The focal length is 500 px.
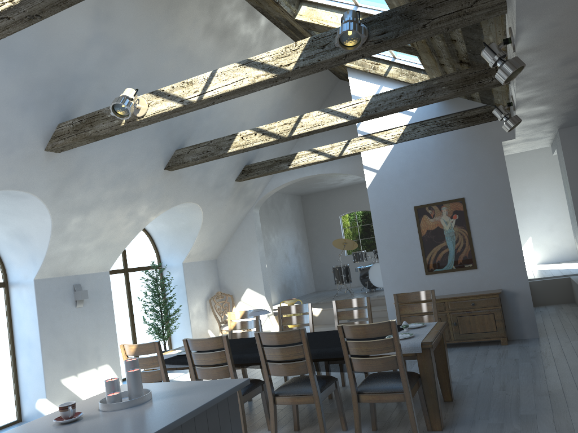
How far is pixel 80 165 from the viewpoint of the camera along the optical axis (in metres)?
5.84

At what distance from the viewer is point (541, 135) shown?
276 inches

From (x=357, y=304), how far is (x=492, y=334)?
2208 mm

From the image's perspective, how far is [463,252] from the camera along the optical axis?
287 inches

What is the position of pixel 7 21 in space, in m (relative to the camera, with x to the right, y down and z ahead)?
(-1.55, -1.08, 2.76)

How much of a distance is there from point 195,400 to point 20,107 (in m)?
3.52

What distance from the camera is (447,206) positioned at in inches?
291

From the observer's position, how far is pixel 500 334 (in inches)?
266

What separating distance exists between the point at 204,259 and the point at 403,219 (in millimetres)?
4301

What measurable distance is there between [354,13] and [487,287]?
4.86 meters

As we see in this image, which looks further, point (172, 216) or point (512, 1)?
point (172, 216)

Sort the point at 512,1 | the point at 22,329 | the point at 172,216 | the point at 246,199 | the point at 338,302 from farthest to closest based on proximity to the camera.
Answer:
the point at 246,199 > the point at 172,216 > the point at 22,329 > the point at 338,302 > the point at 512,1

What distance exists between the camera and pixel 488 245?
715cm

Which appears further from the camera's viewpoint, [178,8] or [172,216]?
[172,216]

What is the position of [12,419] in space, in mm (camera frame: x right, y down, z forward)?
(-3586, 2634, 6497)

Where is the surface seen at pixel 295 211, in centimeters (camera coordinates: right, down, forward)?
(19, -16, 1479)

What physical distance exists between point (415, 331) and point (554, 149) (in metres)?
4.77

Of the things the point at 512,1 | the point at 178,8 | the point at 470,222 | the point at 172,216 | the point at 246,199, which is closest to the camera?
the point at 512,1

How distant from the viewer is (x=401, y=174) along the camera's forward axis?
302 inches

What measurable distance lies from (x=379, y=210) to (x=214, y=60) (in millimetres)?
3342

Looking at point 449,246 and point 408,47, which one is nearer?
point 408,47

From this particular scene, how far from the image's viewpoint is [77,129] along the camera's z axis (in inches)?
201

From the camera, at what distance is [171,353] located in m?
5.53
